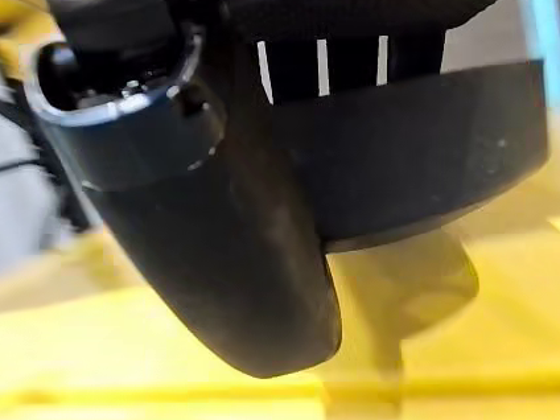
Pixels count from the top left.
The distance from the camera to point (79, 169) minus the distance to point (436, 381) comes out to -5 cm.
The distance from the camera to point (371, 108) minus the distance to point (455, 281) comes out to -7 cm.
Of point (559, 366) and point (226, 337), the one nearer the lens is point (226, 337).
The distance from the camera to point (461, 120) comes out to 8 cm.
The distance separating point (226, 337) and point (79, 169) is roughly 4 cm.
